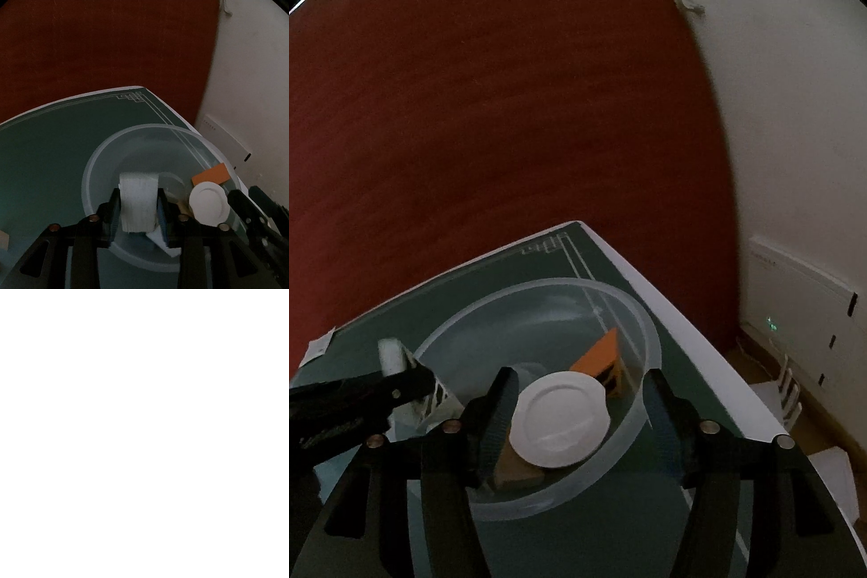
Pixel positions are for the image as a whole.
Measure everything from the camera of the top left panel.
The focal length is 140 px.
Is the distance from the camera to the white block seen at <139, 200> smaller than the distance from the camera to the green mat seen at <50, 145>? Yes or no?
yes
Is the distance from the camera to point <168, 179> smaller than the distance from the camera to point <114, 123>? Yes or no?
yes
Is the distance from the camera to point <167, 218> smaller than the distance from the camera to point <236, 126>? Yes or no?
yes
Is the distance from the camera to point <175, 68> smaller than the distance from the camera to point <168, 108>? Yes or no?
no
